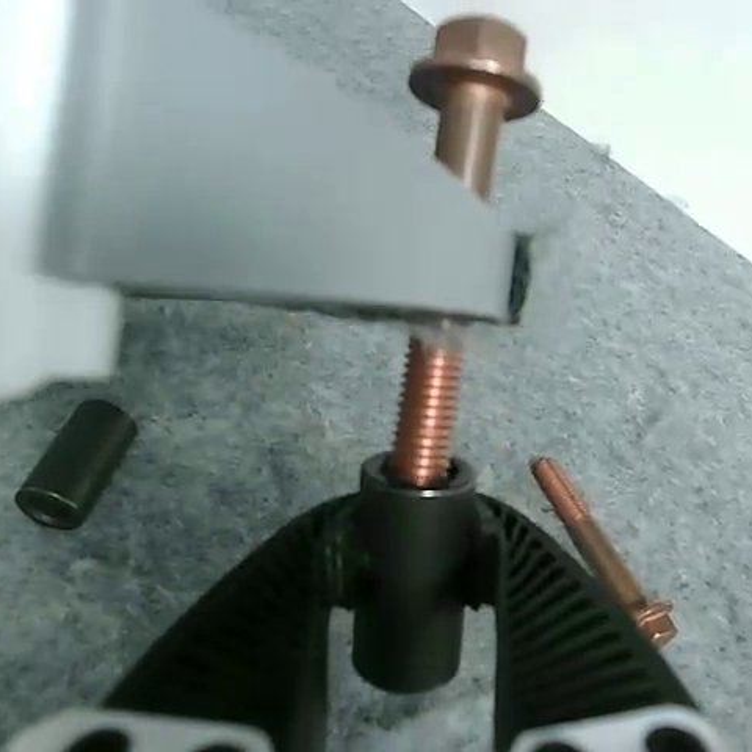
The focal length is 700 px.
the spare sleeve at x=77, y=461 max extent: 3.8 cm
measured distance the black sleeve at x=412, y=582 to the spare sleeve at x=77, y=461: 12.3 cm
